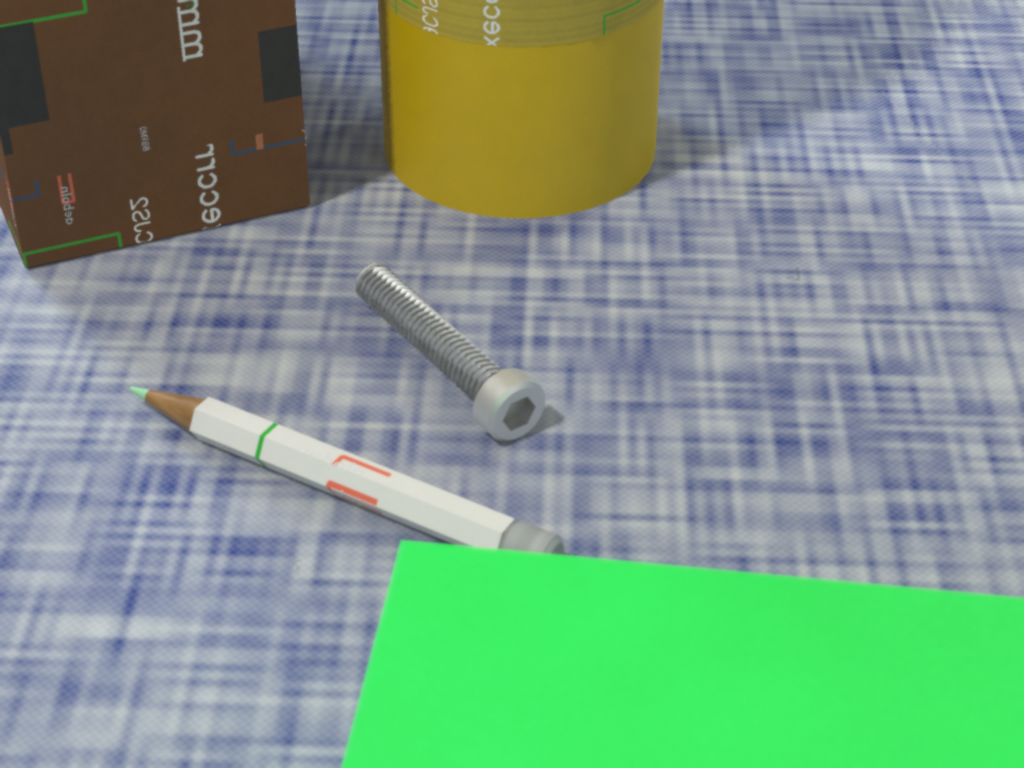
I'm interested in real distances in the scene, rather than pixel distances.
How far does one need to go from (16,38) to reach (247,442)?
0.09 meters

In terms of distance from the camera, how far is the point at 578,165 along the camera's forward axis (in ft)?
1.28

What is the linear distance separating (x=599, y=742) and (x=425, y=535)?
11.7cm

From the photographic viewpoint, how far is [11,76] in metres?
0.35

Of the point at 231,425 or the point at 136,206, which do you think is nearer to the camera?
the point at 231,425

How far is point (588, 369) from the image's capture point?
35.5 centimetres

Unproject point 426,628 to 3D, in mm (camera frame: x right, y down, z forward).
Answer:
(-10, 28, 218)

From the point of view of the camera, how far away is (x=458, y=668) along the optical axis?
213 mm

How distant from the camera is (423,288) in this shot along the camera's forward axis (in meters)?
0.38

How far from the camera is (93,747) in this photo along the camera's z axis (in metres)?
0.28

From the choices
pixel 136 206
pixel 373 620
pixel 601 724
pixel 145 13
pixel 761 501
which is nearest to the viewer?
pixel 601 724

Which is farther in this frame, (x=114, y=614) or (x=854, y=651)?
(x=114, y=614)

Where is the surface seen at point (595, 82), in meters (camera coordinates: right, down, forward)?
(0.017, -0.061, 0.381)

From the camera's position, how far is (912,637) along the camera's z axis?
0.22 meters

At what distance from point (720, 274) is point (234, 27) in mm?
107

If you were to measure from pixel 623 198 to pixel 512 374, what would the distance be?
0.08 m

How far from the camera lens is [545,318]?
36.8 cm
